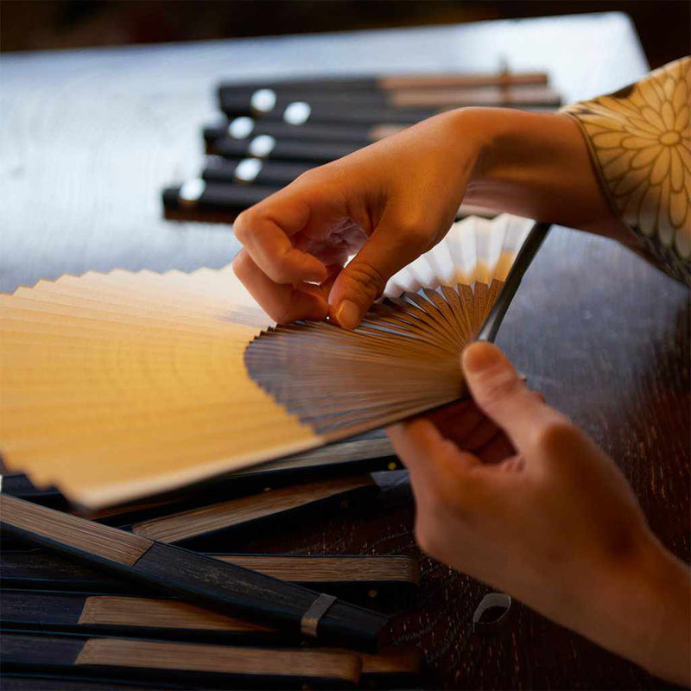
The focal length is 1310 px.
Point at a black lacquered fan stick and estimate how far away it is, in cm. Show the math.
Location: (379, 101)
Opposite edges: (221, 104), (558, 96)
Span in the image = sqrt((558 - 221)^2 + (104 - 96)^2) = 337 px
Real span ≈ 20.5 cm
Depth = focal length * real span / span in the image = 1310 * 20.5 / 337 = 79.7 cm
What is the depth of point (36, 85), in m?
0.838
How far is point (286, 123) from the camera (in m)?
0.769
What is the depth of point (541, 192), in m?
0.573
